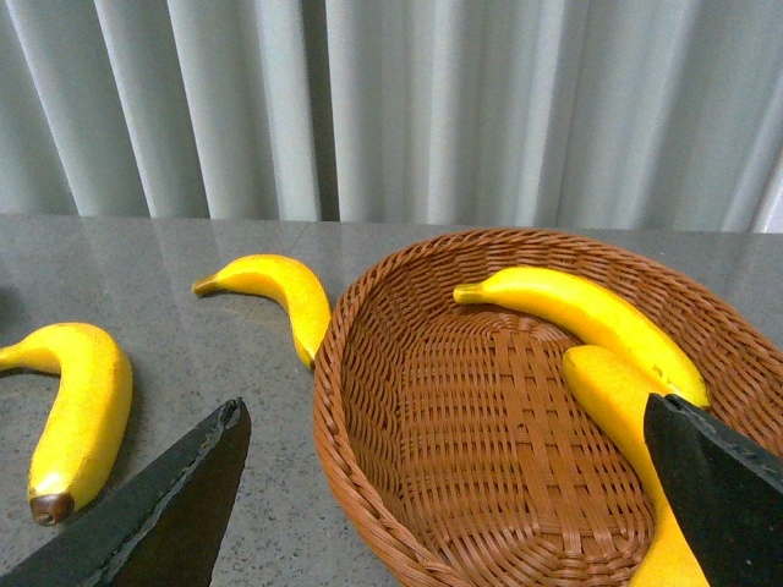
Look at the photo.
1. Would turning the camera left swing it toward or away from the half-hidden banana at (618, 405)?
Away from.
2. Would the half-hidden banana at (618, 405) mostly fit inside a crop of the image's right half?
Yes.
